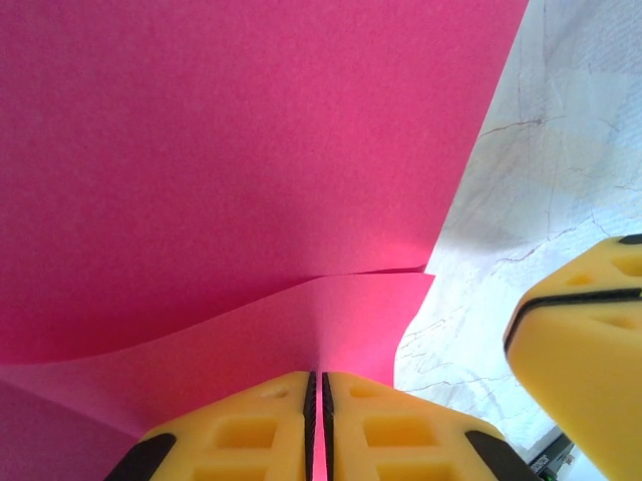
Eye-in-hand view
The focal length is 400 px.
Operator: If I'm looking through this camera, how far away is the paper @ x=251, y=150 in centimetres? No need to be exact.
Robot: 6 centimeters.
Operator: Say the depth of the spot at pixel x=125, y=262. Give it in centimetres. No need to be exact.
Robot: 5 centimeters.
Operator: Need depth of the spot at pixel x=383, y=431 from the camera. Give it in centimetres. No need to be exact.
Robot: 7 centimeters.
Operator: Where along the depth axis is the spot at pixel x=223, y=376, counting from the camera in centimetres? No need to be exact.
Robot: 7 centimeters.
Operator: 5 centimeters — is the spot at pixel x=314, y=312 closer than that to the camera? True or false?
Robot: False.
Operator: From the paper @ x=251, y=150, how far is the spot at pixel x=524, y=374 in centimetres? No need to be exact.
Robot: 7 centimeters.
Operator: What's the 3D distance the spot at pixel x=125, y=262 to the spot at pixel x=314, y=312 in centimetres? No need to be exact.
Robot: 4 centimeters.
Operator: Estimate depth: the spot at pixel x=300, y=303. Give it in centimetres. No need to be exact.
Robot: 8 centimeters.
